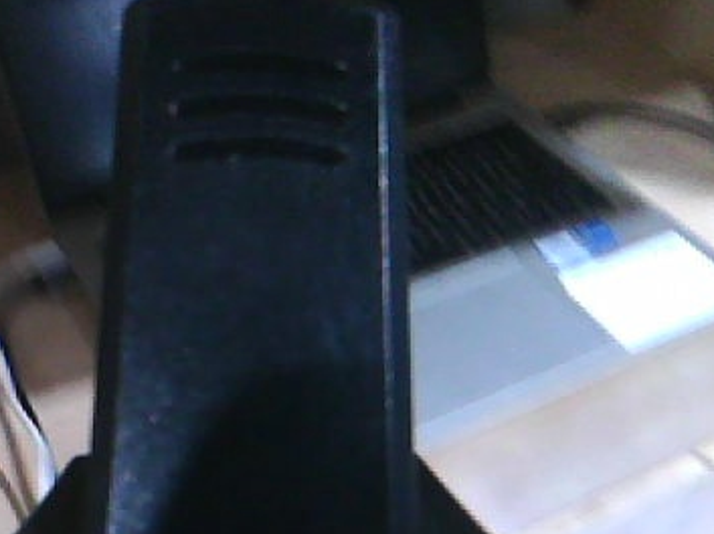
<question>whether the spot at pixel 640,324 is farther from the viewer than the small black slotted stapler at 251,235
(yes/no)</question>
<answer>yes</answer>
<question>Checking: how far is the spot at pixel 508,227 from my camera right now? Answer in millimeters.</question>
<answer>563 millimeters</answer>
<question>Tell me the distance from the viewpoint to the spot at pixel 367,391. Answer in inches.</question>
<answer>4 inches</answer>
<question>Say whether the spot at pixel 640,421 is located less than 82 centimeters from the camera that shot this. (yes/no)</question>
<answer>yes</answer>
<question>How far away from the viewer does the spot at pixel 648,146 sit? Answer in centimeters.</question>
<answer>65 centimeters</answer>
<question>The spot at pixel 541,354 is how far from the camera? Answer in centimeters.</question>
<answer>50 centimeters</answer>
